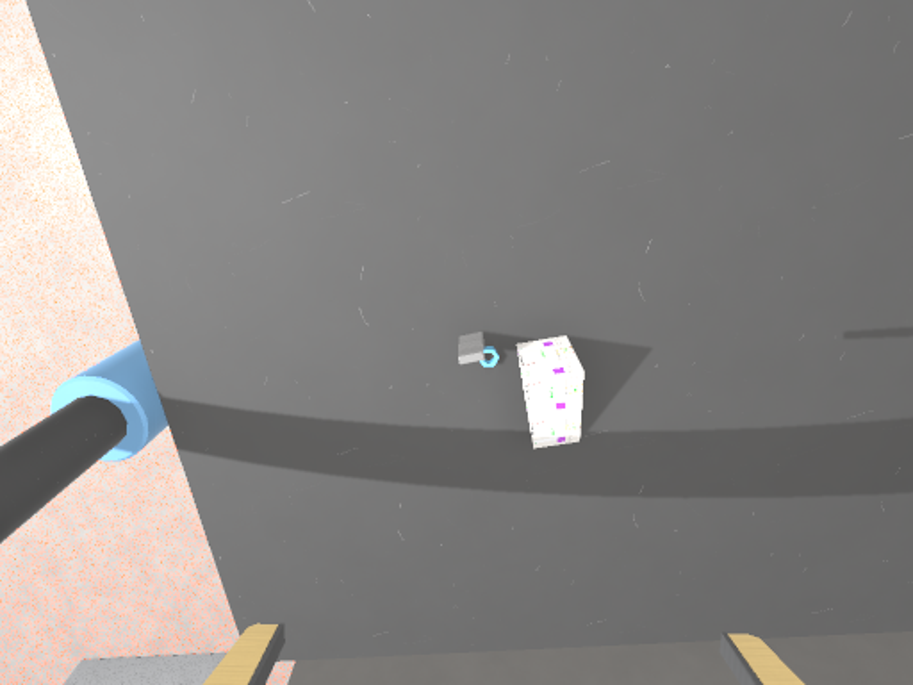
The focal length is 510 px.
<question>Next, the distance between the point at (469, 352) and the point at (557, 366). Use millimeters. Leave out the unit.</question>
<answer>70</answer>
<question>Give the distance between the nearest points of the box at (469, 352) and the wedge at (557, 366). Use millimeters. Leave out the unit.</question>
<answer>29</answer>
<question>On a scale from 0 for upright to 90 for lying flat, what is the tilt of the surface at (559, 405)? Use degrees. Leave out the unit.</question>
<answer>55</answer>
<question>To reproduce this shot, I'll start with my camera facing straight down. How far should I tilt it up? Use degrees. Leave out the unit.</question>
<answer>21</answer>
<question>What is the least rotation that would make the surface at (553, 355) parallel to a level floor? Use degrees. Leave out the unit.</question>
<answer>90</answer>
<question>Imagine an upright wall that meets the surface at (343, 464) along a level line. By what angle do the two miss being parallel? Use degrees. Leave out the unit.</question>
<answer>90</answer>
